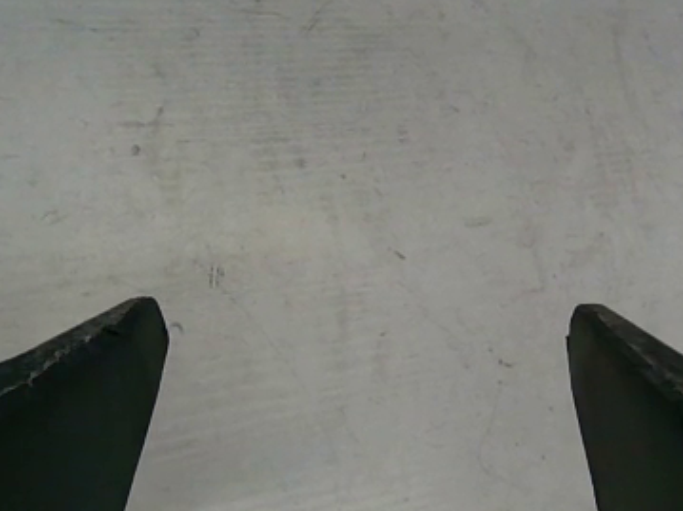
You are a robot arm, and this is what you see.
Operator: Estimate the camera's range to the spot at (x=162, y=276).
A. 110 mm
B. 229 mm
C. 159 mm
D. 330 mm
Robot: B.
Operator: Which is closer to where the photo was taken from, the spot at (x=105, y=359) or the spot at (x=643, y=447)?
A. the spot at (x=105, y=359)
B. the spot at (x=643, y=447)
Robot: B.
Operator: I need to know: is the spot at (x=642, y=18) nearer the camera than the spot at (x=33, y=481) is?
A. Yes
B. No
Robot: B.
